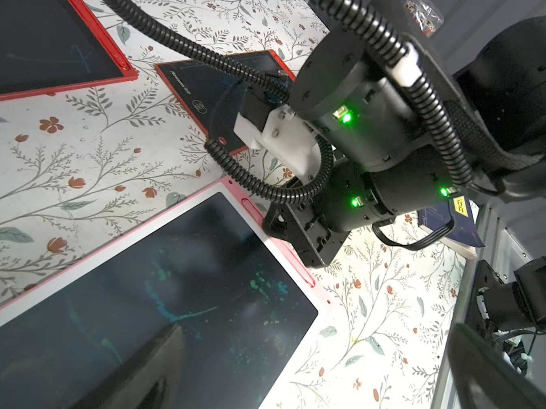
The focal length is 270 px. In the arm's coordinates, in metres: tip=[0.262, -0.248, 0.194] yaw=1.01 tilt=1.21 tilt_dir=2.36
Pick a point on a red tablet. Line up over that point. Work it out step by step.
Red tablet: at (19, 39)
Spot straight below the gripper: (203, 380)
Offset right in the picture ~ -0.240 m
Offset up in the picture ~ 0.249 m
Picture right, in the arm's axes = (cos(yaw), sin(yaw)) = (cos(1.01), sin(1.01)) = (0.532, 0.847)
Picture up, in the arm's axes = (-sin(yaw), cos(yaw)) = (-0.847, 0.532)
Move = offset right * picture right + offset up * picture up = -0.240 * (0.532, 0.847) + 0.249 * (-0.847, 0.532) = (-0.339, -0.071) m
New position = tip + move = (0.262, -0.248) + (-0.339, -0.071) = (-0.077, -0.319) m
Length of the move = sqrt((-0.339)**2 + (-0.071)**2) = 0.346 m
Lined up to begin with (within 0.02 m)? 0.346 >= 0.02, so no
